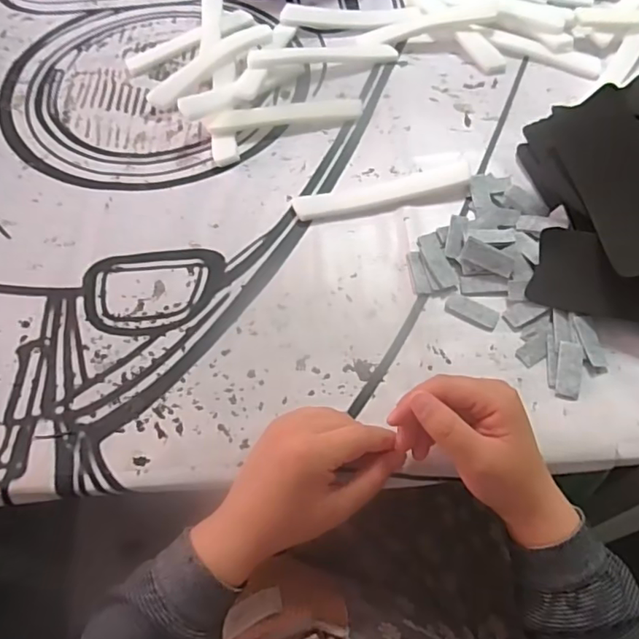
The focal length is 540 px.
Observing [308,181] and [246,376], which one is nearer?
[246,376]

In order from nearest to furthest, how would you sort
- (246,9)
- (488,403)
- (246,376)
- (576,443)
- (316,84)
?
(488,403) < (576,443) < (246,376) < (316,84) < (246,9)

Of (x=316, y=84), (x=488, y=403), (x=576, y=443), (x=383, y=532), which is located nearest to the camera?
(x=488, y=403)

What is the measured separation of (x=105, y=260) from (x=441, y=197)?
346 millimetres

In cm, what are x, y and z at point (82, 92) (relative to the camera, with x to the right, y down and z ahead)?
(-29.4, -28.4, 67.4)

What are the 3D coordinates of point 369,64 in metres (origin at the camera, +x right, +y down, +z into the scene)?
(0.065, -0.330, 0.680)

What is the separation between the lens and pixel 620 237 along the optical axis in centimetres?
45.4

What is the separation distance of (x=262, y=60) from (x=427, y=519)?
1.862 ft

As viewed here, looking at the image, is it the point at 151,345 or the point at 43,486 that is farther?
the point at 151,345

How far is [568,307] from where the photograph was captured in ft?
1.554

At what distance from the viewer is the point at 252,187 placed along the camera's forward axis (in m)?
0.578

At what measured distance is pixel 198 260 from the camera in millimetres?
534

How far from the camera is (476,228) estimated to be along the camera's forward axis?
0.514m

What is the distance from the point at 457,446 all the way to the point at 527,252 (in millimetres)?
237

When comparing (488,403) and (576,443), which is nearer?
(488,403)

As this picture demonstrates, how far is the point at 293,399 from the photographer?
17.85 inches

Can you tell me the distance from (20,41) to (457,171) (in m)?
0.627

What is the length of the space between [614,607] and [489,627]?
0.691ft

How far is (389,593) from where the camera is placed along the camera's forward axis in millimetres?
511

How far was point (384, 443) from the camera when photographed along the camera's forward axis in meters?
0.378

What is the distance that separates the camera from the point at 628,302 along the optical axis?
0.463m

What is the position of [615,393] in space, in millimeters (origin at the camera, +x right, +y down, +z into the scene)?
(246, 61, 440)

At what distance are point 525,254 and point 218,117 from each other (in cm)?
37.2
